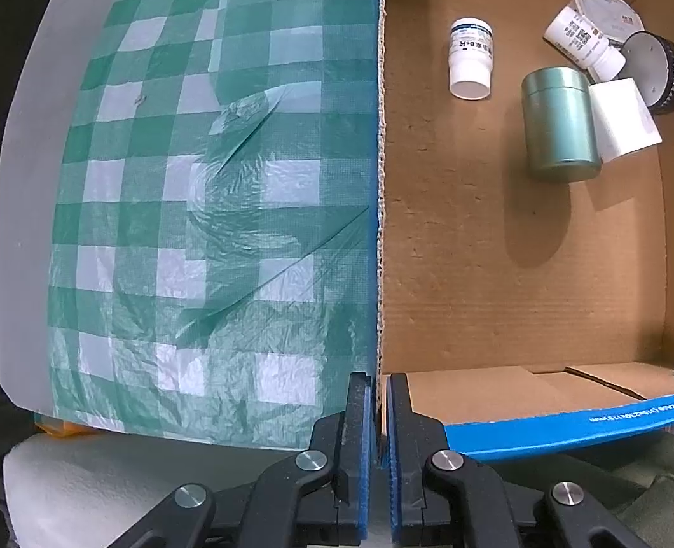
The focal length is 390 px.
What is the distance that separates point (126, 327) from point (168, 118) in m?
0.140

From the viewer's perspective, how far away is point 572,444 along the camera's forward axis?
0.104 meters

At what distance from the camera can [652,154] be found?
0.211m

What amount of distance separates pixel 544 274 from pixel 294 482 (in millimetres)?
202

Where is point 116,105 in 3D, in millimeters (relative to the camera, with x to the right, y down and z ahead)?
(-164, -122, 234)

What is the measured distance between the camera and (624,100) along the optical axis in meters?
0.186

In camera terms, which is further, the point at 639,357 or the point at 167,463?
the point at 167,463

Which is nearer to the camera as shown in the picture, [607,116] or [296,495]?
[296,495]

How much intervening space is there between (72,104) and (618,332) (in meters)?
0.439

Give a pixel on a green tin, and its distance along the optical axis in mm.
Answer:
(561, 124), 177 mm

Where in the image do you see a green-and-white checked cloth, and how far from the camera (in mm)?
(224, 184), 228 mm

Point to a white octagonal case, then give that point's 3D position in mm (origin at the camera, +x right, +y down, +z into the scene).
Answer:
(605, 6), at (200, -211, 194)

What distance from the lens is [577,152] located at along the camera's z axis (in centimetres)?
17.5

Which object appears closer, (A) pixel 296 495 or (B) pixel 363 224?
(A) pixel 296 495

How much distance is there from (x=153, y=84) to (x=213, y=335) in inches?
7.08

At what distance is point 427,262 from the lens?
0.718ft

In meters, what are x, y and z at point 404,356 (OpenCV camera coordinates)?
(0.038, 0.047, 0.218)

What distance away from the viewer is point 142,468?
2.152 feet

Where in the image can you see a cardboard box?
(379,210)

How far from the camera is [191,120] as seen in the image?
9.07 inches

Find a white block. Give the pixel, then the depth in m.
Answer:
[624,121], 0.186 m

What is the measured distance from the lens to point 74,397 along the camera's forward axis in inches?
9.08
